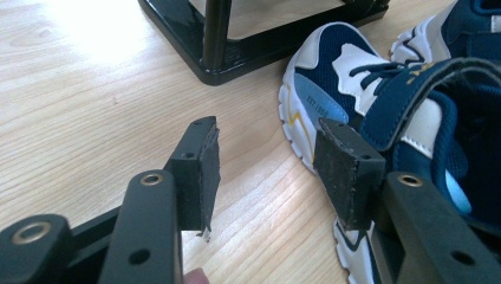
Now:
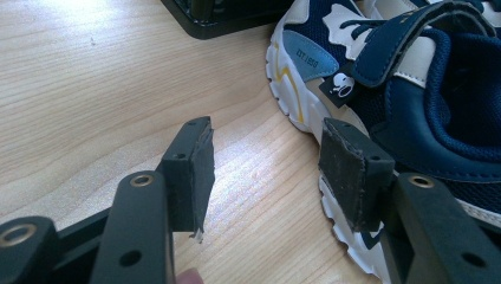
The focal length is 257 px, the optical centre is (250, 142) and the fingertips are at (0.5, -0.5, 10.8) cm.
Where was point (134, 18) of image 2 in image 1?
[152, 71]
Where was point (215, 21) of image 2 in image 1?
[227, 68]
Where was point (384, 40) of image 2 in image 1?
[391, 101]
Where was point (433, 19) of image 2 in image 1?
[440, 80]
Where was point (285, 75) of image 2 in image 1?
[297, 120]
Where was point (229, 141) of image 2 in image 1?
[243, 193]
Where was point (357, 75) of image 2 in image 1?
[365, 136]
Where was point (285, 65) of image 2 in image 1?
[296, 110]
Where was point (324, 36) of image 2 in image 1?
[333, 83]
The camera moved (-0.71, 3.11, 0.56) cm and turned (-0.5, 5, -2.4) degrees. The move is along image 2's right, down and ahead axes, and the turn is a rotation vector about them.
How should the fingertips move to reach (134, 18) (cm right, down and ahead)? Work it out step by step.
Match in image 1: (152, 71)
Lens distortion: small
Corrected for the turn = (152, 71) rotated by (0.5, -5, 2.4) degrees = (128, 61)
Parallax in y = 61 − 18 = 43 px
Pixels from centre = 61 − 142 = -81 px
Depth = (focal length × move down − pixels from centre × move ahead) ÷ parallax = (257 × 3.11 − (-81) × 0.56) ÷ 43 = (799.27 − (-45.36)) ÷ 43 = 844.63 ÷ 43 = 19.6 cm
Right of the camera ≈ -9.0 cm
Down from the camera ≈ -9.5 cm
Offset = (right, down, depth) − fingertips = (-9.0, -9.5, 19.6) − (0.5, -0.5, 10.8) = (-9.5, -9.0, 8.8) cm
If I closed now, would that point be between the fingertips? no
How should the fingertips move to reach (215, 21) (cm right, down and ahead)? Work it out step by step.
Match in image 1: (227, 68)
Lens distortion: small
Corrected for the turn = (227, 68) rotated by (0.5, -5, 2.4) degrees = (207, 63)
Parallax in y = 63 − 21 = 42 px
Pixels from centre = 63 − 142 = -79 px
Depth = (focal length × move down − pixels from centre × move ahead) ÷ parallax = (257 × 3.11 − (-79) × 0.56) ÷ 42 = (799.27 − (-44.24)) ÷ 42 = 843.51 ÷ 42 = 20.1 cm
Right of the camera = (x − centre x) × depth ÷ focal length = (215 − 250) × 20.1 ÷ 257 = -2.7 cm
Down from the camera = (y − centre y) × depth ÷ focal length = (21 − 142) × 20.1 ÷ 257 = -9.5 cm
Offset = (right, down, depth) − fingertips = (-2.7, -9.5, 20.1) − (0.5, -0.5, 10.8) = (-3.2, -9.0, 9.3) cm
If I closed now, would that point be between the fingertips? no
